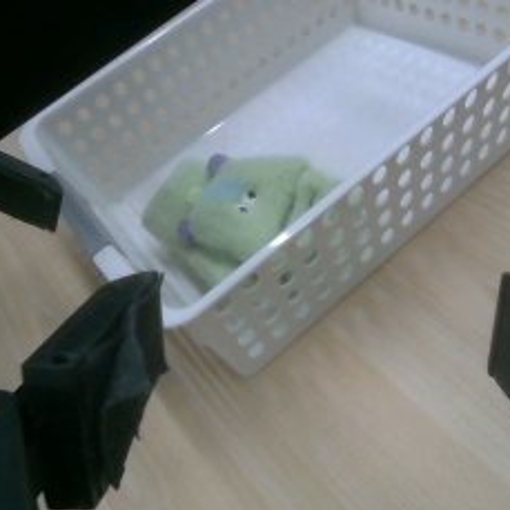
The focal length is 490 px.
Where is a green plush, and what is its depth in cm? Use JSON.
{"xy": [228, 201], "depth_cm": 25.9}
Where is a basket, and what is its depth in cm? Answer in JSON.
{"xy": [395, 90], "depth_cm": 33.8}
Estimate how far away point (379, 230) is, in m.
0.24
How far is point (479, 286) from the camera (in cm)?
24.2
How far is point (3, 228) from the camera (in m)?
0.39
